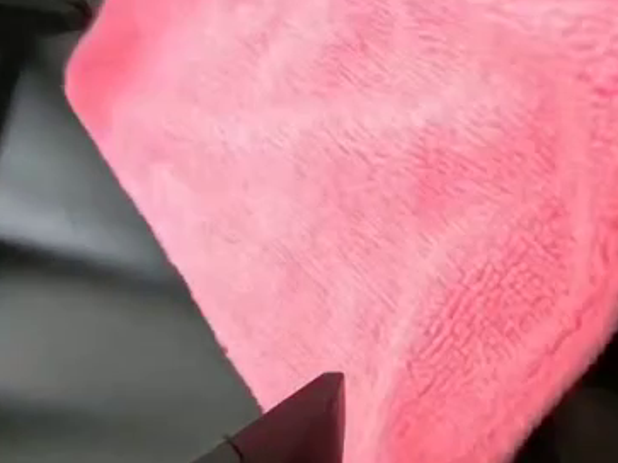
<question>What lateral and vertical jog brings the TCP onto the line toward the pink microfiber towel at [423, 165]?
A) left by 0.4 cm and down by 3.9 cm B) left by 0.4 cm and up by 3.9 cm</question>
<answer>B) left by 0.4 cm and up by 3.9 cm</answer>
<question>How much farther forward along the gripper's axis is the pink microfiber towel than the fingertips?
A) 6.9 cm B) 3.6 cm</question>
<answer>B) 3.6 cm</answer>
